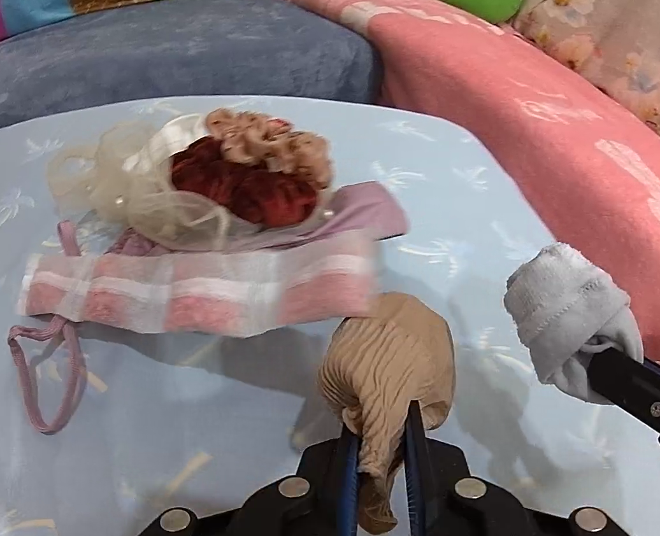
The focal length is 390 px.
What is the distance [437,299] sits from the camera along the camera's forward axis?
0.247 m

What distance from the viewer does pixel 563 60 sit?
2.939 feet

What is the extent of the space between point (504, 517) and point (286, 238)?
0.496 feet

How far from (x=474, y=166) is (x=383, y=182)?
0.411ft

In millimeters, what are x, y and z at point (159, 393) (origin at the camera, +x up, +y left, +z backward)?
(-58, 85, -172)

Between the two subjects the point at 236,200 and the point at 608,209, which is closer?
the point at 236,200

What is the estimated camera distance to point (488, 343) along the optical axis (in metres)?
0.232

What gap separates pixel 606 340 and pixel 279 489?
13.1 centimetres

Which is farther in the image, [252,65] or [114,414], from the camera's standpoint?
[252,65]

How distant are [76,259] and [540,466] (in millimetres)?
273

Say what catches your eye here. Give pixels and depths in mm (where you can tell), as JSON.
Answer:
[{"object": "dark red scrunchie", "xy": [244, 190], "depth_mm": 168}, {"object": "cream organza bow", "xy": [123, 196], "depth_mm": 170}, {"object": "lilac cloth", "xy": [358, 212], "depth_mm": 209}, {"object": "pale blue palm-print bench", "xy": [437, 169], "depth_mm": 352}, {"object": "spotted beige scrunchie", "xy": [269, 142], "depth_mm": 188}, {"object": "mauve strap", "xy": [50, 380]}]

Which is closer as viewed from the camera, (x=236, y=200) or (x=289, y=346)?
(x=236, y=200)

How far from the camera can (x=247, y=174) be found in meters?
0.174

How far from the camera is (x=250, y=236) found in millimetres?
174

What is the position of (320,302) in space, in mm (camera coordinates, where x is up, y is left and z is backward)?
(-12, 3, -135)

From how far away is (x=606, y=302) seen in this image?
0.400 ft

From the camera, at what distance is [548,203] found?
44.7cm

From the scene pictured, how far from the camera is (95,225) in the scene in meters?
0.229
